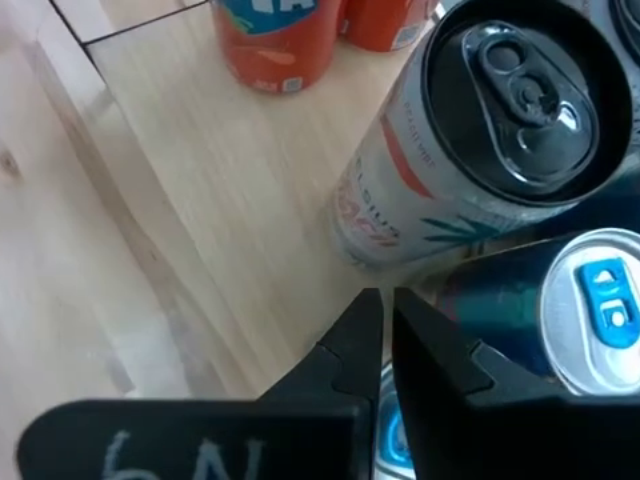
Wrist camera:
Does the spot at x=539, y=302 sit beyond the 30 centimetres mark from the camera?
No.

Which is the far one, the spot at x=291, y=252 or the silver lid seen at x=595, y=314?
The spot at x=291, y=252 is the more distant one.

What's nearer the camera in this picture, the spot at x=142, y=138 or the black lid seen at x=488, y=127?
The black lid seen at x=488, y=127 is closest.

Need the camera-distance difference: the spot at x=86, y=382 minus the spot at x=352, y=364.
Estimated 19.2 centimetres.

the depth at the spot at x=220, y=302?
That's 27.5 centimetres.

